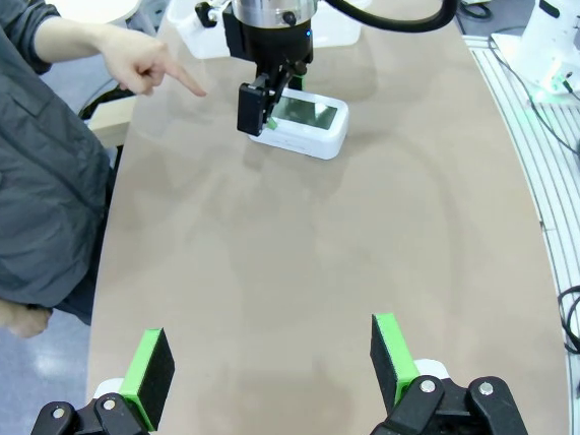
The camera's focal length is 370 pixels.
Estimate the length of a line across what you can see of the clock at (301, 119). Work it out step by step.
Physical span ≈ 8.4 cm
Edges: (293, 152), (309, 93)
Span in the image = √((309 − 293)² + (152 − 93)²) = 61 px
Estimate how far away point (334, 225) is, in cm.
44.3
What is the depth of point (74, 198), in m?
0.55
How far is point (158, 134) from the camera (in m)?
0.54
